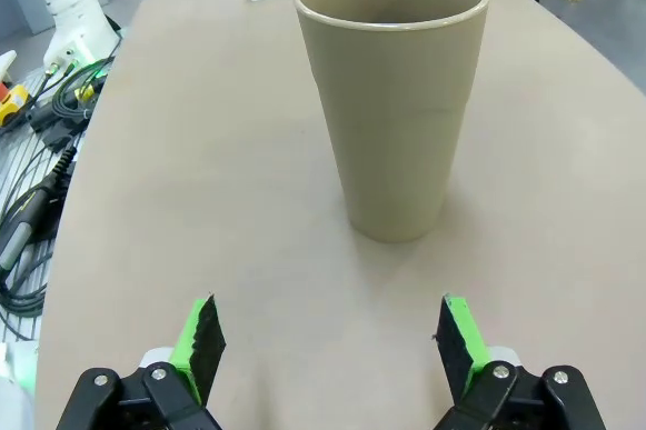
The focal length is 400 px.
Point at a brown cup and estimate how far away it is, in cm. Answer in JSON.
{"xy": [386, 52], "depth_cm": 14.7}
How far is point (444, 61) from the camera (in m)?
0.15
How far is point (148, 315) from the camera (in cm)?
24.5
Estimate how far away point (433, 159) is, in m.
0.20
